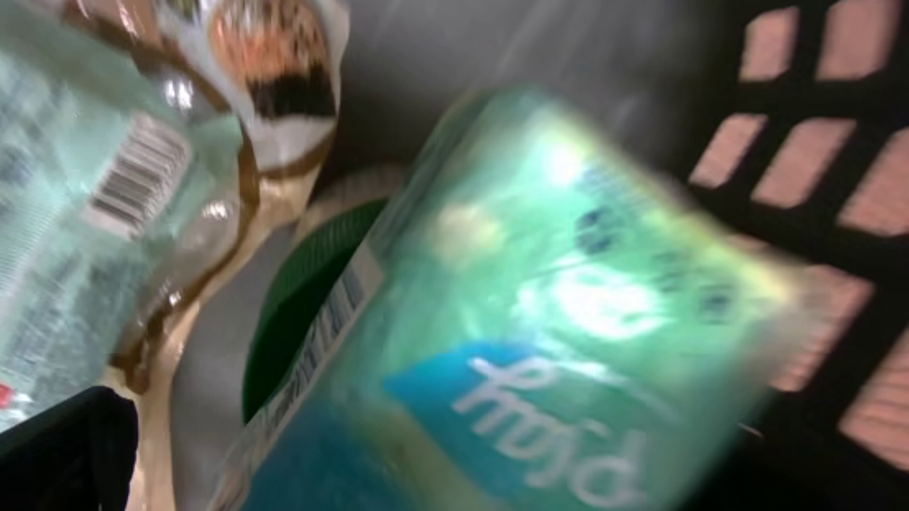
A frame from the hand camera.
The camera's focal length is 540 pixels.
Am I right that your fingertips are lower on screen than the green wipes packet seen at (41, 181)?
yes
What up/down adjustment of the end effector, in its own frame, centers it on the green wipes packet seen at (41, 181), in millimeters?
30 mm up
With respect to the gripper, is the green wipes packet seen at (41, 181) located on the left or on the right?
left
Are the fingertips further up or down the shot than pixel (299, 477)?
up
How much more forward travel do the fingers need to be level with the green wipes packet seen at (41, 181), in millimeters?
around 40 mm
